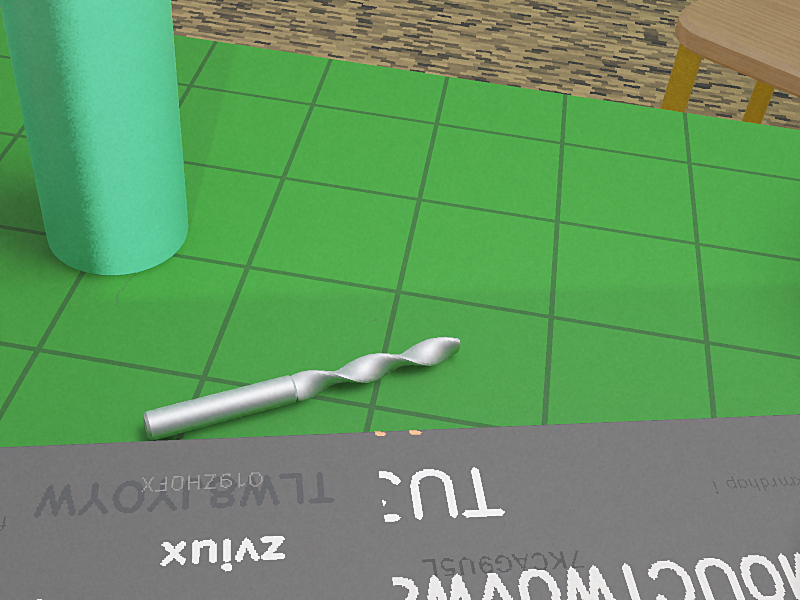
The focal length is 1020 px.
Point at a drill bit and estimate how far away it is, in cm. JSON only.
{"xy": [288, 389], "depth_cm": 21.5}
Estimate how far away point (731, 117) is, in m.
1.834
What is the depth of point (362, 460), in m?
0.163
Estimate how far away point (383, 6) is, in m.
2.029
